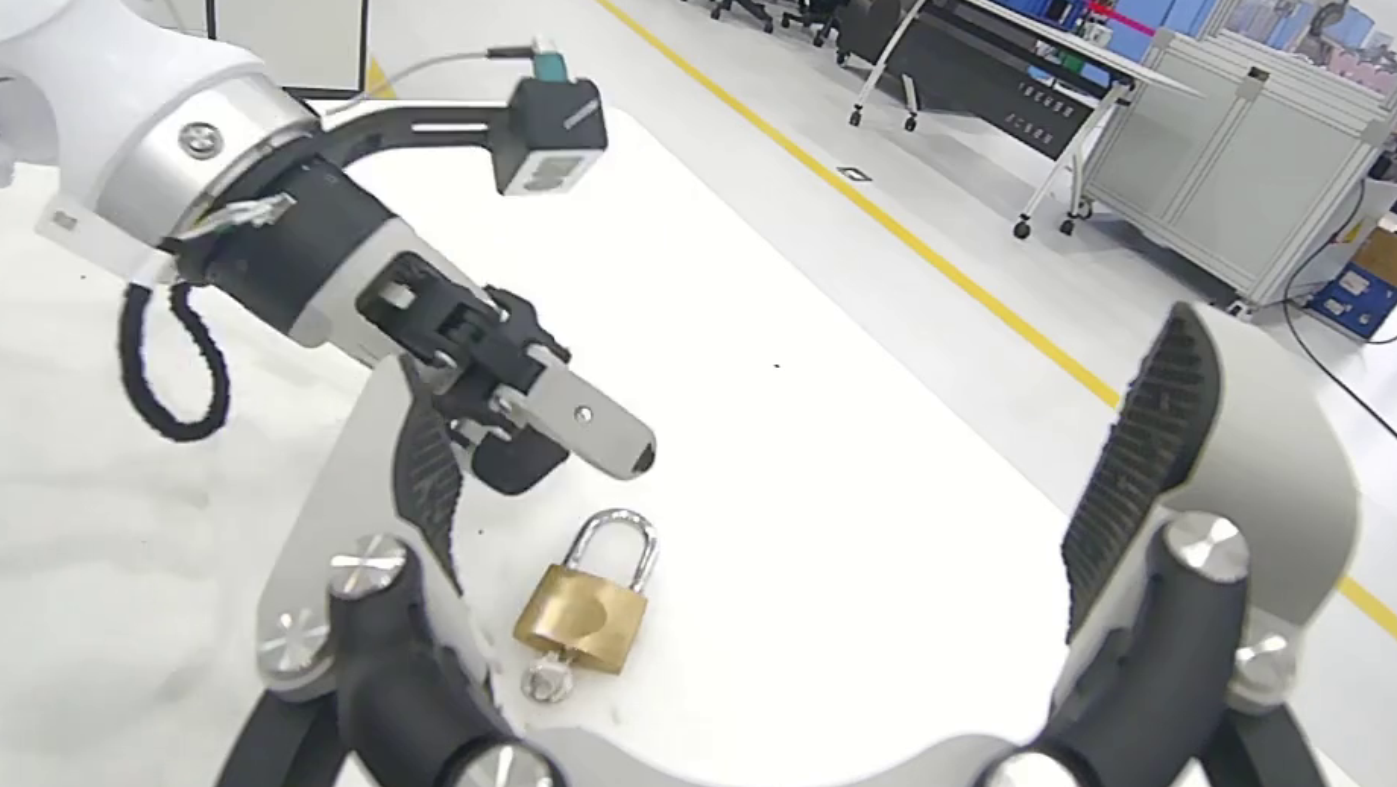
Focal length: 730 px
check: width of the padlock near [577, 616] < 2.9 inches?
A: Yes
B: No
A
